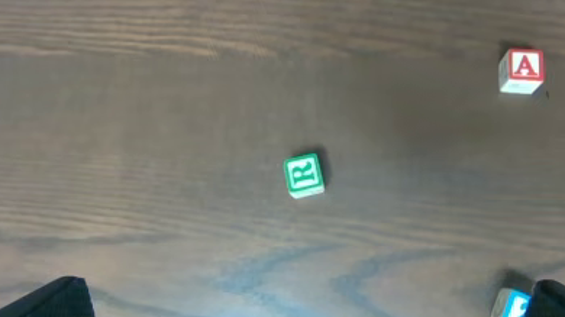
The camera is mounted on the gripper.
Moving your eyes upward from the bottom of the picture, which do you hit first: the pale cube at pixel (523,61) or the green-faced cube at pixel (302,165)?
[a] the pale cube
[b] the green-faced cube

b

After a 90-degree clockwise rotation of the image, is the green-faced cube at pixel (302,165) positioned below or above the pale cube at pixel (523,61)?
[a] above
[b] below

a

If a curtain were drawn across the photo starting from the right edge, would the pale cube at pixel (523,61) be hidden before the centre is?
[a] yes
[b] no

a

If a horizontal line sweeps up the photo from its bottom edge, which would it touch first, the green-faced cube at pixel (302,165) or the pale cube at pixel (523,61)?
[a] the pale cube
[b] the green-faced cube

b

